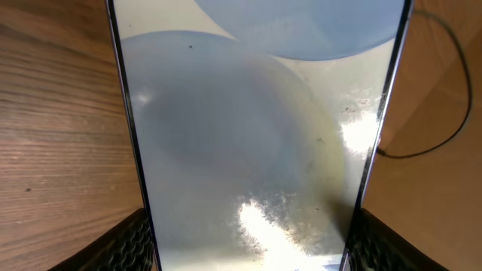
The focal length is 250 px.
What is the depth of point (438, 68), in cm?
64.8
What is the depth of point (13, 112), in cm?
15.0
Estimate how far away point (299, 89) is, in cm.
6.8
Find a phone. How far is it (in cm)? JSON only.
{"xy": [258, 77], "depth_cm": 6.7}
